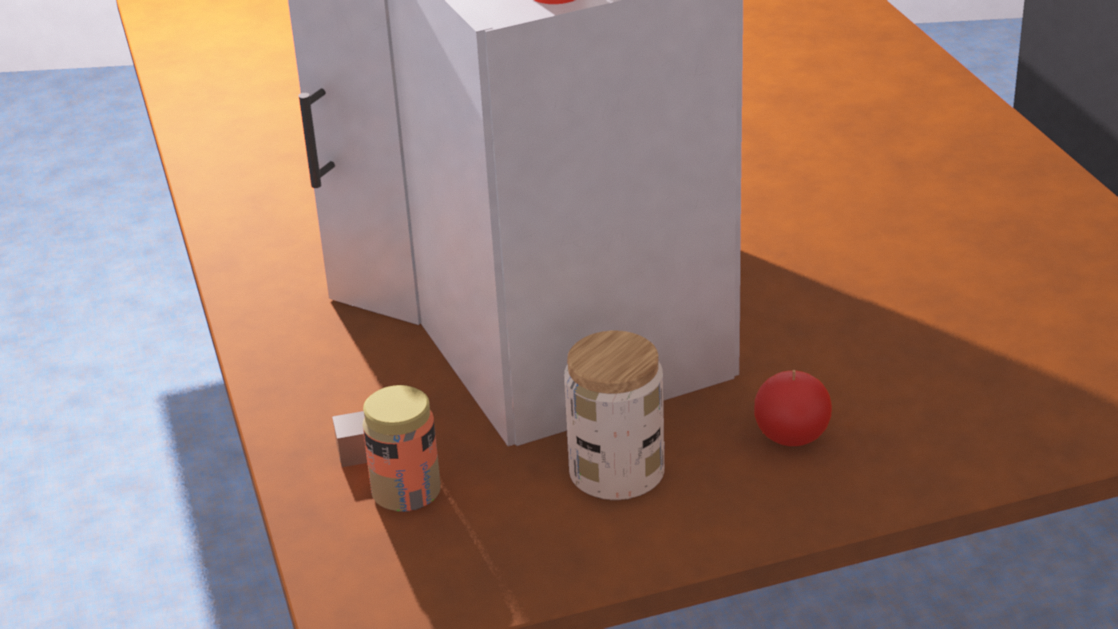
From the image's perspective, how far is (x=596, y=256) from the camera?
67.13 inches

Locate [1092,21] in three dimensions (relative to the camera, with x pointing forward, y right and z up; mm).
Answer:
(3045, 887, 487)

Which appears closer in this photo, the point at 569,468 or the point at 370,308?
the point at 569,468

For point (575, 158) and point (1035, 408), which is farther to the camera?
point (1035, 408)

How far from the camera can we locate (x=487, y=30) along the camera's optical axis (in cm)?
153.8

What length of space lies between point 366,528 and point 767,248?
0.62m

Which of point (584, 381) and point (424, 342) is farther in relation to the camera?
point (424, 342)

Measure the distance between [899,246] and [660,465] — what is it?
49.7cm

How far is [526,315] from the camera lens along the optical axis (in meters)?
1.71

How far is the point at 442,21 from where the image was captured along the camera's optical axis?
1613 mm

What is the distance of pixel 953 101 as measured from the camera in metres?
2.33

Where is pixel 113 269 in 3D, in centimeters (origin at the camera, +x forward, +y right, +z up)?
(364.5, -88.7, 9.0)

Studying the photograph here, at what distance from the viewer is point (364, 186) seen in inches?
74.54

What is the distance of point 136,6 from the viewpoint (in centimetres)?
270.0

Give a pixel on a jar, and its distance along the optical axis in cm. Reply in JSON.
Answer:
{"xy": [615, 415], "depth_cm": 164.3}

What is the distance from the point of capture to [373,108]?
6.007 feet

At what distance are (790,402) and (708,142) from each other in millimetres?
256

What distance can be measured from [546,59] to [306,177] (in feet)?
2.42
